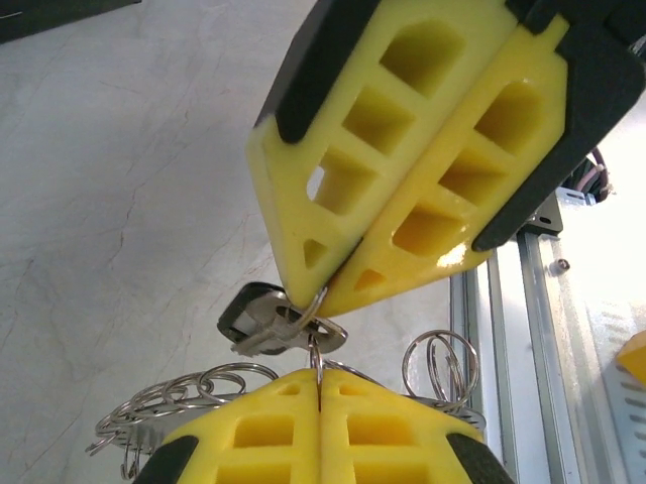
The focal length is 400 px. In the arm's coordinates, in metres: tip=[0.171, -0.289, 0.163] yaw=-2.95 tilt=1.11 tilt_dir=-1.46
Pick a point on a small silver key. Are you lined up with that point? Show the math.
Small silver key: pixel (260, 322)
Where the gripper would land, going straight down: (275, 474)
Offset right in the image ≈ -0.016 m
Offset up in the image ≈ 0.017 m
Image right, in the arm's axes = (cos(yaw), sin(yaw)) = (cos(-2.95), sin(-2.95)) = (-0.982, -0.190)
Image up, in the arm's axes = (-sin(yaw), cos(yaw)) = (0.190, -0.982)
Move = offset right × image right + offset up × image up = -0.016 × (-0.982, -0.190) + 0.017 × (0.190, -0.982) = (0.019, -0.014) m
Target = tip + move = (0.171, -0.289) + (0.019, -0.014) = (0.190, -0.303) m
Distance to move = √(0.019² + (-0.014)²) = 0.024 m
Lined up (within 0.02 m)? 0.024 ≥ 0.02, so no
